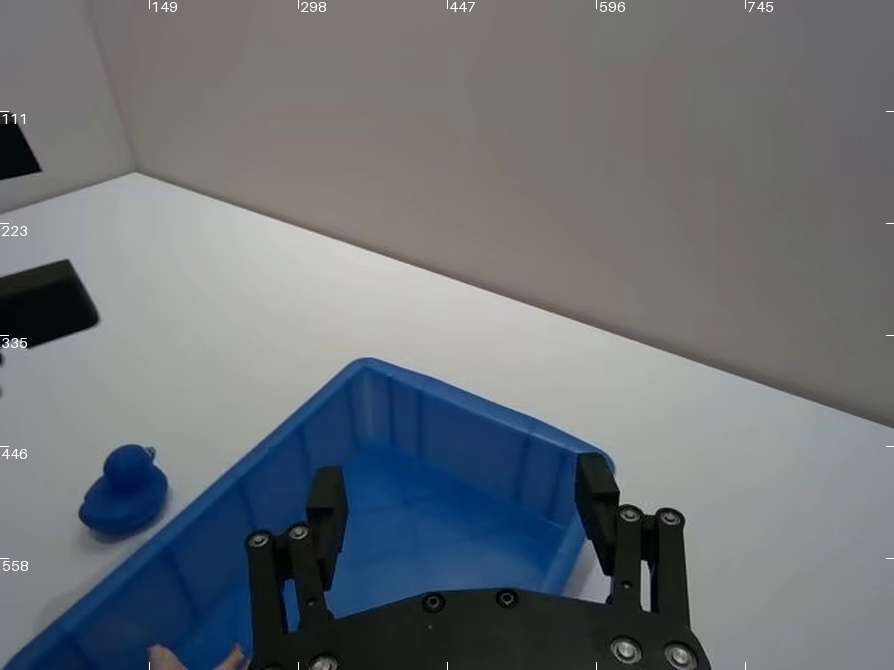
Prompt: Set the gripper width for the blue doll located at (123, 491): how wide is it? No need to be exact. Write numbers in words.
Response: Four centimetres

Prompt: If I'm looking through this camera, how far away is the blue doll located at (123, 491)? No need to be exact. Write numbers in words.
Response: Thirty-three centimetres

